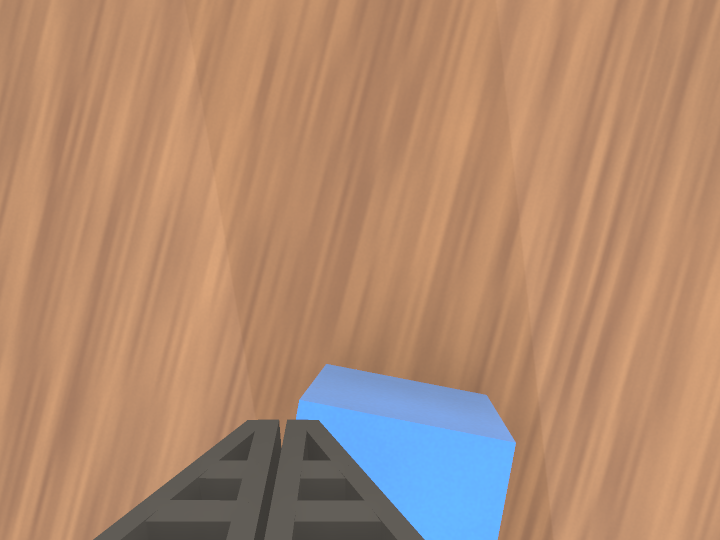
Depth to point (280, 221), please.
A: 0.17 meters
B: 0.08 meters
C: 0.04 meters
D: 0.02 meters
A
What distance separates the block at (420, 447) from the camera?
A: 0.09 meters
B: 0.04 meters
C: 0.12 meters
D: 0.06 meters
C
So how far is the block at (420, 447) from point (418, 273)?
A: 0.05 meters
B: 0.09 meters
A
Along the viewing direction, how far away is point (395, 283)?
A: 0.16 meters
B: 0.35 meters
A
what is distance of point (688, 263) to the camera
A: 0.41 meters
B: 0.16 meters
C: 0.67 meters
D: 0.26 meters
B
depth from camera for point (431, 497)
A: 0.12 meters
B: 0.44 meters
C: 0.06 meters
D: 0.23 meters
A
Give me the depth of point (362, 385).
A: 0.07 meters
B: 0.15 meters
B
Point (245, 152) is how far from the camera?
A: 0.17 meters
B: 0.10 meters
A
